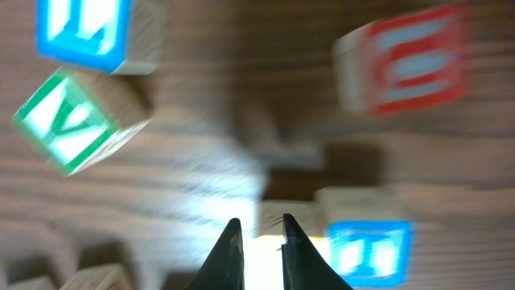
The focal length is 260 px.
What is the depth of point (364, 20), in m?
0.109
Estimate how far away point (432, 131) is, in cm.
11.8
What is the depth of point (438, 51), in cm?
8.2
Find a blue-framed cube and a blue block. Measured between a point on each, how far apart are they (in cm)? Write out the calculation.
Blue-framed cube: pixel (99, 35), depth ≈ 8.7 cm
Blue block: pixel (83, 25), depth ≈ 8.6 cm
Gap across the image ≈ 0.6 cm
Depth gap = 8.7 − 8.6 = 0.1 cm
Total distance = √(gap across the image² + depth gap²) = √(0.6² + 0.1²) = 0.6 cm
